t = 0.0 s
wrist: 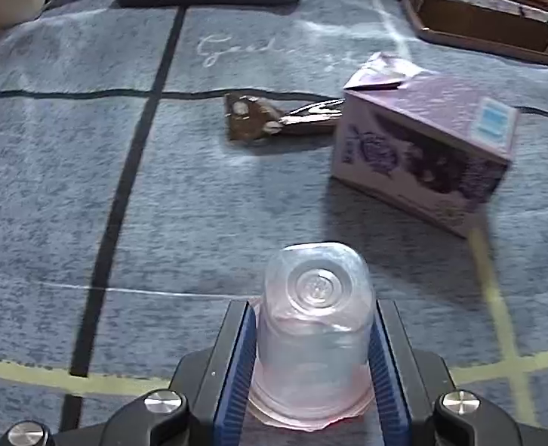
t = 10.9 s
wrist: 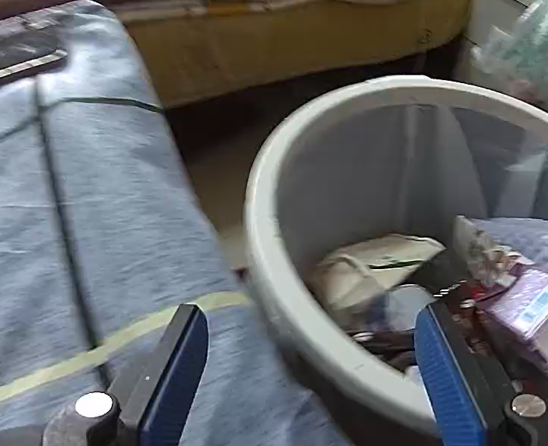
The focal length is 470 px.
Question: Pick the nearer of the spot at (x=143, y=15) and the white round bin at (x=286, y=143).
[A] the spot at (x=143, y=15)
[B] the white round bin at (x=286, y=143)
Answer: B

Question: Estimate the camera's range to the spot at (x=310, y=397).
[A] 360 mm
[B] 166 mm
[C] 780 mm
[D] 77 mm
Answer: B

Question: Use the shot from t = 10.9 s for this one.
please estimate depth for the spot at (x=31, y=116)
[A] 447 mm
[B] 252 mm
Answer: B

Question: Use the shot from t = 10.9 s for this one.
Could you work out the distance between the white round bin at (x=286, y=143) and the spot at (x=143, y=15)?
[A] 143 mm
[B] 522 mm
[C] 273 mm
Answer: B

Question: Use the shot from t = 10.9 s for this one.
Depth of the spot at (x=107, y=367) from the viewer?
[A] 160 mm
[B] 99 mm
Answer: A

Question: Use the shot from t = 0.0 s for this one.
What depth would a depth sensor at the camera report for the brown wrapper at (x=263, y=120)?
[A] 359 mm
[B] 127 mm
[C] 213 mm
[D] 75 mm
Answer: C

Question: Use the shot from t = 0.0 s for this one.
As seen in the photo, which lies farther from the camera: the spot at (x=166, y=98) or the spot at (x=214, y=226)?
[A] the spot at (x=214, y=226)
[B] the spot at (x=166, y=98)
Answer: B

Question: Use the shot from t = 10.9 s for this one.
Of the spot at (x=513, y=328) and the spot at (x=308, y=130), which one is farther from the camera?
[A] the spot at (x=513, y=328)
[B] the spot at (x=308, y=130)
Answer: B

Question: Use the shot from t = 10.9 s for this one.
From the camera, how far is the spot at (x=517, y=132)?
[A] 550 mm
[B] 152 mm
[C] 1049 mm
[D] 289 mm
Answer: D

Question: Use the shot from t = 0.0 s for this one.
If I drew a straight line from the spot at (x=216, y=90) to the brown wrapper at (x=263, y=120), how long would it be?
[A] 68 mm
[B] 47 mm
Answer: B

